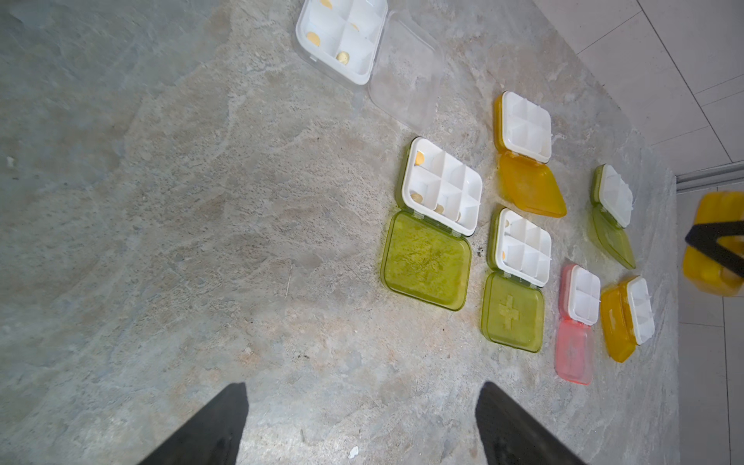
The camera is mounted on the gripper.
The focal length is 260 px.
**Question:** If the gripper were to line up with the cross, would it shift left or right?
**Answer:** right

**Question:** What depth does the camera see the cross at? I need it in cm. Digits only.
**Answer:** 28.6

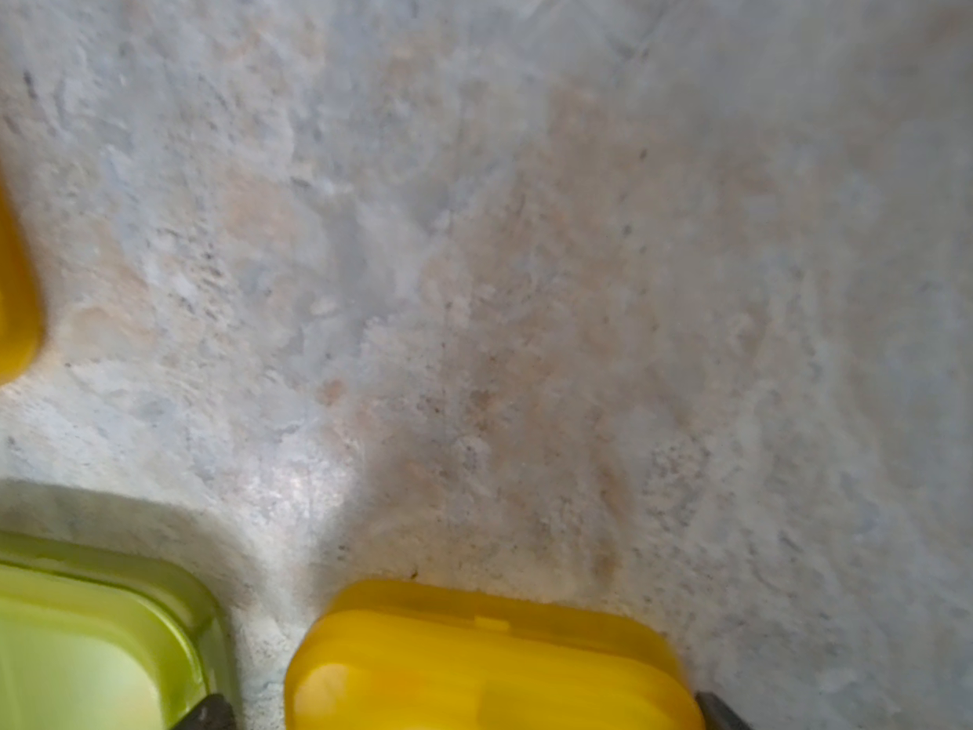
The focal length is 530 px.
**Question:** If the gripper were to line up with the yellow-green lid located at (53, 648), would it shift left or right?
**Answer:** left

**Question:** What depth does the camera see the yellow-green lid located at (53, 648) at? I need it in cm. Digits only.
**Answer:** 10.1

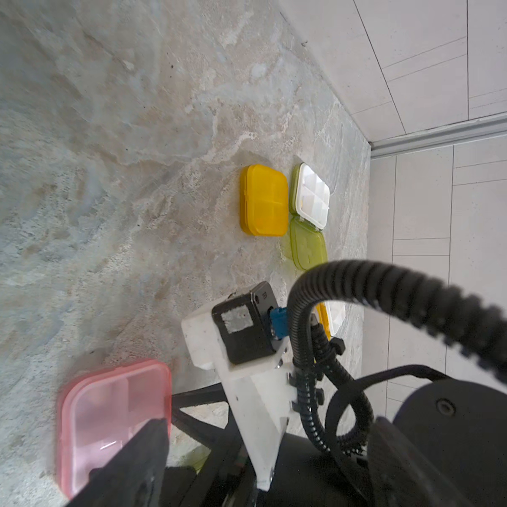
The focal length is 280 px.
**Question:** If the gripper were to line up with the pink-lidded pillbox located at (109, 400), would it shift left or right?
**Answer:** left

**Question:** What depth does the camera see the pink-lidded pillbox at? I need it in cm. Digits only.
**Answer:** 19.1

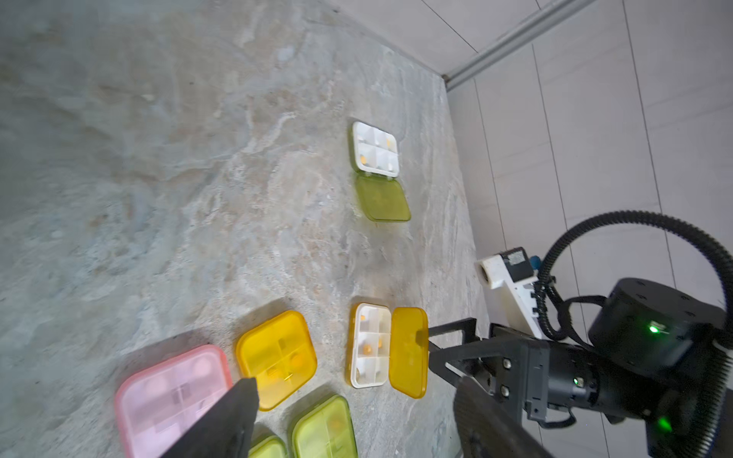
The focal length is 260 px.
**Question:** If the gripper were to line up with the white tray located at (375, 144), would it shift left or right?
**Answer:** right

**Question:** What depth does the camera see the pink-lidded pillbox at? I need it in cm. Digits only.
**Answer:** 19.2

